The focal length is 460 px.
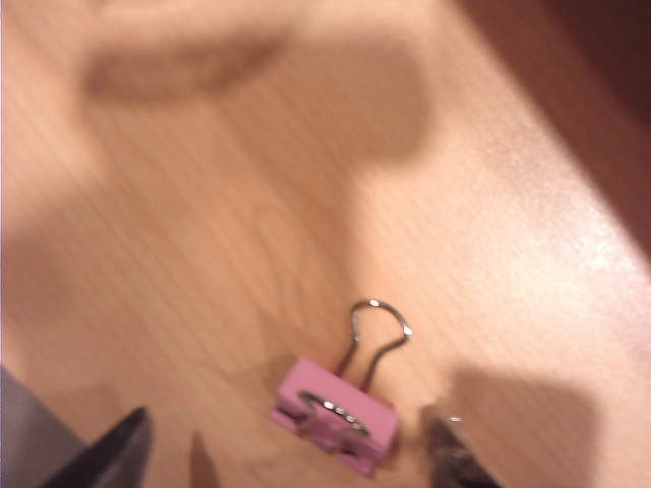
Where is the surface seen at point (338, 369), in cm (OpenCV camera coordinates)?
(0.2, 2.9, 10.6)

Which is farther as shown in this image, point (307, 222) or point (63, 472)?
point (307, 222)

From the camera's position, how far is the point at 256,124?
0.103 m

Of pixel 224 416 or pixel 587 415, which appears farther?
pixel 224 416

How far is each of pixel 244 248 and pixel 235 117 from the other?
1.17 inches

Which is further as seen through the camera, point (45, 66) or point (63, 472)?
point (45, 66)

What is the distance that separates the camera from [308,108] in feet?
0.326

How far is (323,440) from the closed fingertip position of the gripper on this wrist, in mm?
15

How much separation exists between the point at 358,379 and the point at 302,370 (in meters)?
0.013

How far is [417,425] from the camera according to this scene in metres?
0.103

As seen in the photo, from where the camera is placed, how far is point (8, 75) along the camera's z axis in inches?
4.58

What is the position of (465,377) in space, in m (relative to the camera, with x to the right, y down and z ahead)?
(0.029, 0.029, 0.099)

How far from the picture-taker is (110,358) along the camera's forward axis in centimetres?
12.1

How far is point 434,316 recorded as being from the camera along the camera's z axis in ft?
0.325

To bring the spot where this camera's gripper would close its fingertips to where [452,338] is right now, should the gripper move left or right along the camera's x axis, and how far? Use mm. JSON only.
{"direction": "right", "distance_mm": 35}

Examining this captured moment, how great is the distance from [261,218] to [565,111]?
0.065m

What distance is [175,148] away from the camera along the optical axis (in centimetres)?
10.8

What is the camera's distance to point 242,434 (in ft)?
0.376

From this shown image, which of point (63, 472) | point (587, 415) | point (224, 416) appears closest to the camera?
point (63, 472)

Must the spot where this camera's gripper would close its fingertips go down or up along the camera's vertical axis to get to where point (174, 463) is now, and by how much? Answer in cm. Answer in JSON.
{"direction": "down", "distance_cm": 2.0}

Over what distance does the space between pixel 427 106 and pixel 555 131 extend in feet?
0.081

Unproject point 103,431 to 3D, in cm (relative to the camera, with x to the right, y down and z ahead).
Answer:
(-6.1, 5.1, 12.5)

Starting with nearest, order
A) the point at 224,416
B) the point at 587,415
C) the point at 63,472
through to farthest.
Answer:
the point at 63,472
the point at 587,415
the point at 224,416

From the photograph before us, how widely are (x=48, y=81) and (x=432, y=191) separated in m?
0.097

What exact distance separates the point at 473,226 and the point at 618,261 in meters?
0.028

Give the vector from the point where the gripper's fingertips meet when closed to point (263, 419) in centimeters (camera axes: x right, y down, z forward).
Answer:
(-0.7, 0.6, 1.7)

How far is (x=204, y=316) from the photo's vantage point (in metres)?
0.113
